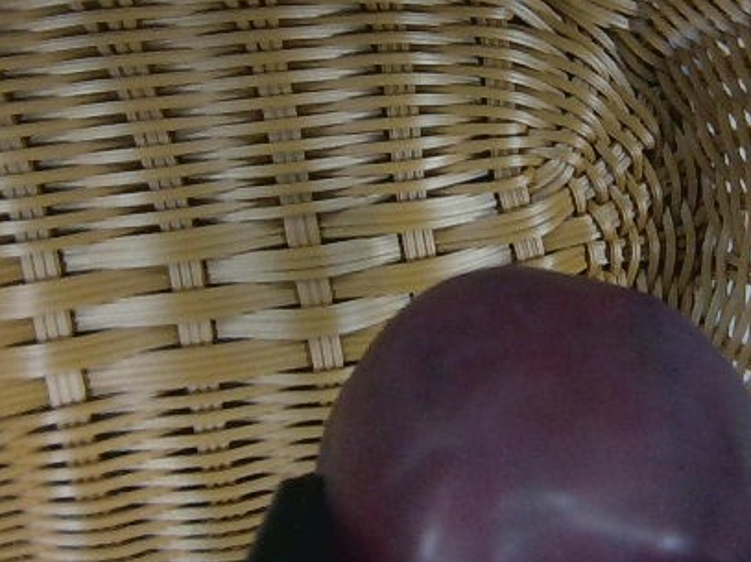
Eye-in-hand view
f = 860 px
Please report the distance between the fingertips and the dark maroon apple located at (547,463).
I estimate 3.7 centimetres.
